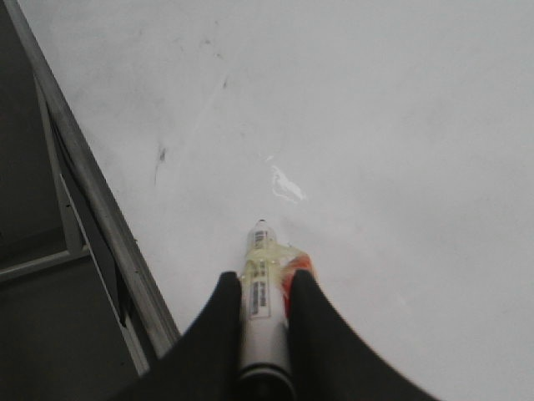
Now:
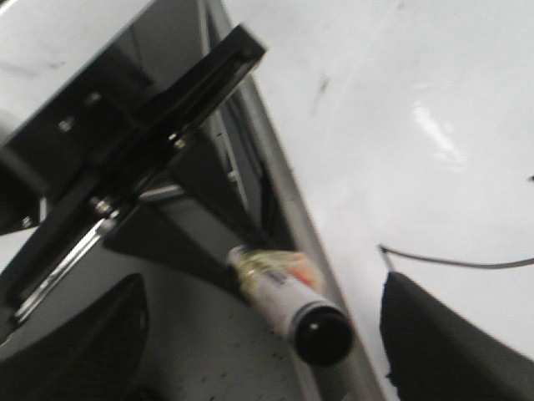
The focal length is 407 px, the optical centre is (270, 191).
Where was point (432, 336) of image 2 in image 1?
on the gripper
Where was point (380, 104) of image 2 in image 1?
[216, 171]
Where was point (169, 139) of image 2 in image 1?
moved
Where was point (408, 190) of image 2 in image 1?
hidden
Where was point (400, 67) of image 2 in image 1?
[230, 136]
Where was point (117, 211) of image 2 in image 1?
moved
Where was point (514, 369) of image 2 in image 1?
on the gripper
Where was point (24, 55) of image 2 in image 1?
moved
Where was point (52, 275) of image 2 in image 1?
moved
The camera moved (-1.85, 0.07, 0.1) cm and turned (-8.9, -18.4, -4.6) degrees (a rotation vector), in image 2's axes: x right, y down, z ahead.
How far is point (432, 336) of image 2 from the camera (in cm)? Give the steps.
In image 1: it moves with the camera, so can't triangulate
Depth ≈ 8.5 cm
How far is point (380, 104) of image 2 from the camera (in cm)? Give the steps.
In image 1: (216, 171)
Lens distortion: small
Without the rotation = (216, 171) rotated by (8.9, 18.4, 4.6) degrees = (353, 107)
Disparity in x = 353 − 380 = -27 px
Pixels from centre = 353 − 270 = 83 px
Depth = (focal length × move right − pixels from centre × move ahead) / disparity = (407 × (-1.85) − 83 × 0.1) / (-27) = (-752.95 − 8.3) / (-27) = -761.25 / (-27) = 28.2 cm
